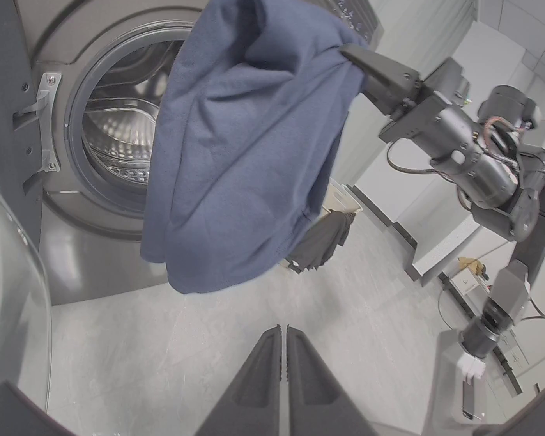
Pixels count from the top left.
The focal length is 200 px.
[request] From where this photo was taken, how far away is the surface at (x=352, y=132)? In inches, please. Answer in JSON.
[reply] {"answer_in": 63.3}
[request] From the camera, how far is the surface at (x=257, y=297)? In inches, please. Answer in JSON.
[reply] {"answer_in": 28.0}
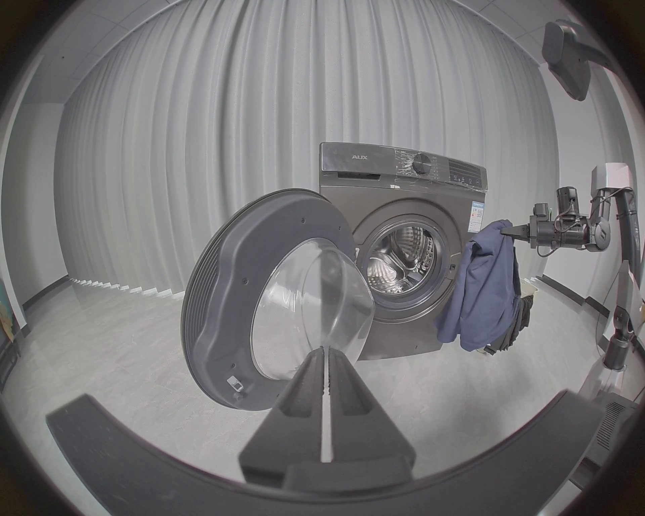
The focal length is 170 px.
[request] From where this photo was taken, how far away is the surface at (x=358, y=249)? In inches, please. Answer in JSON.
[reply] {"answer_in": 21.4}
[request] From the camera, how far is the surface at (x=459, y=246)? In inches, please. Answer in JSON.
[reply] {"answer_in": 20.9}
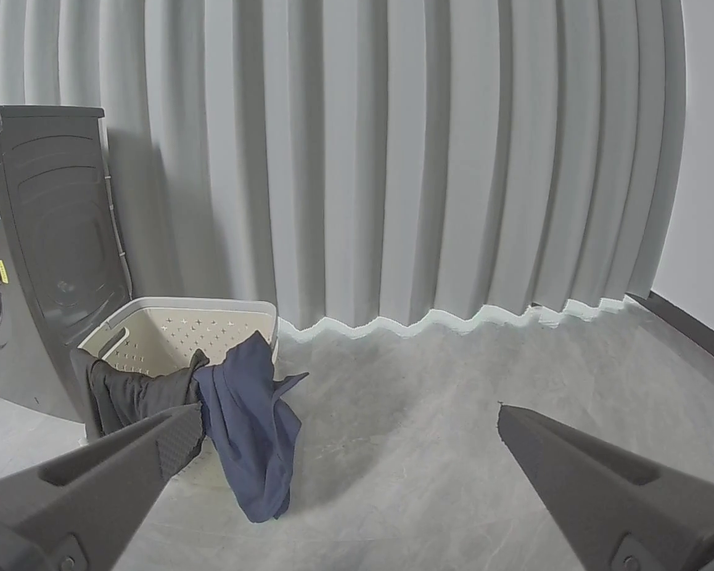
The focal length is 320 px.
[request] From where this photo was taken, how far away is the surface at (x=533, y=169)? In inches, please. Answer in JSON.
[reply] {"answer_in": 39.5}
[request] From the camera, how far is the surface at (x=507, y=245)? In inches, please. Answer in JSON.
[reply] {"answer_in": 45.5}
